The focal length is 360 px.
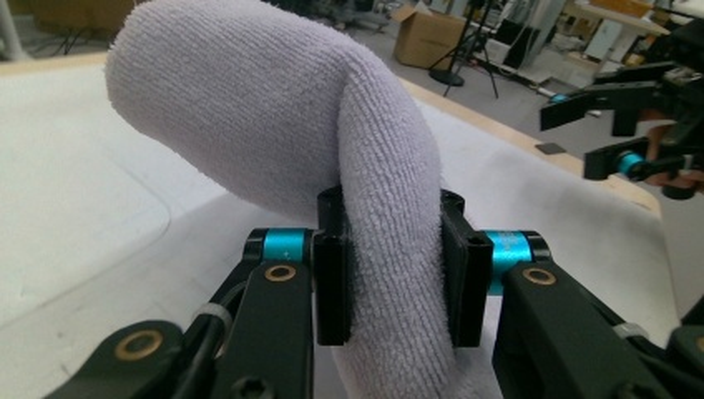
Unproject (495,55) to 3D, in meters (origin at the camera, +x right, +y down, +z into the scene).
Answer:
(1.191, -1.195, 2.985)

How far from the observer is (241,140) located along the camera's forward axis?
0.093 m

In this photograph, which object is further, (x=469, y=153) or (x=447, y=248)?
(x=469, y=153)

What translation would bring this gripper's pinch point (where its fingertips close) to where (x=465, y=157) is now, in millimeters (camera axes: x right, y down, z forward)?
(103, -50, 245)

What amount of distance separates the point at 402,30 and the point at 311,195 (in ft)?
9.457

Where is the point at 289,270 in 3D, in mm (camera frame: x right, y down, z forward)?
(-13, 14, 72)

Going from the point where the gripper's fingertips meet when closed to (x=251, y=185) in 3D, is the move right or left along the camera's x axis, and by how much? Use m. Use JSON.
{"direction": "left", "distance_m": 0.039}

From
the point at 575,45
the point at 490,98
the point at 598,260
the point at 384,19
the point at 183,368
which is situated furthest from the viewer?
the point at 575,45

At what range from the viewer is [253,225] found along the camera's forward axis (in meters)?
0.222

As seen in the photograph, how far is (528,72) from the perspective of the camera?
125.26 inches

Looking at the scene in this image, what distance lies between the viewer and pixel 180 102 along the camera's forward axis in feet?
0.298

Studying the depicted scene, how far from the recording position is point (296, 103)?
0.290 feet

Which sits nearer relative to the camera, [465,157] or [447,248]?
[447,248]

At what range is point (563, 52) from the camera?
3.902 meters

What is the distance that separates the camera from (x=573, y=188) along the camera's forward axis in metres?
0.359

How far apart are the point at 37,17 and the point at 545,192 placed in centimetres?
237.5

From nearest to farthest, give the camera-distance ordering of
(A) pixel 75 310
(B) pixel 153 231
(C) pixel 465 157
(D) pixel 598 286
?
(A) pixel 75 310
(B) pixel 153 231
(D) pixel 598 286
(C) pixel 465 157

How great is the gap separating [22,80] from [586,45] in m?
4.780

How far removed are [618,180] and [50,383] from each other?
0.513 m

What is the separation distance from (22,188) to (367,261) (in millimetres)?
229

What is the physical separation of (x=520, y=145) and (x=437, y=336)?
0.434 m

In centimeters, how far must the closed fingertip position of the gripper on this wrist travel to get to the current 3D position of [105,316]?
13.5

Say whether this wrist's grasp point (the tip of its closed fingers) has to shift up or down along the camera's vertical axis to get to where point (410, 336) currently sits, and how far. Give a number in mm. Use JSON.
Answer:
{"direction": "down", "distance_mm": 21}

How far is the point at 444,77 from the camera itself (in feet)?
8.610

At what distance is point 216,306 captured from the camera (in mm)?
69

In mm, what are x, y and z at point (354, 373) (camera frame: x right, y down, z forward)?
(0, 39, 81)

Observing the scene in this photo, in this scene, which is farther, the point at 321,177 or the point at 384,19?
the point at 384,19
